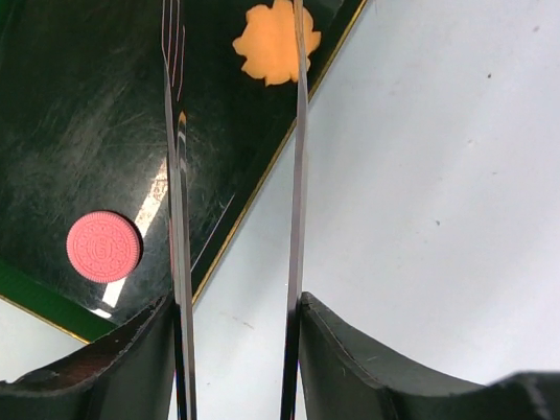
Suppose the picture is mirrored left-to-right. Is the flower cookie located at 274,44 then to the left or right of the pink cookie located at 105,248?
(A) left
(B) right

A

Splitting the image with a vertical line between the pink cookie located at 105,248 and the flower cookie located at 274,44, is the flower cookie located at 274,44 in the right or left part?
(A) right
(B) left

A

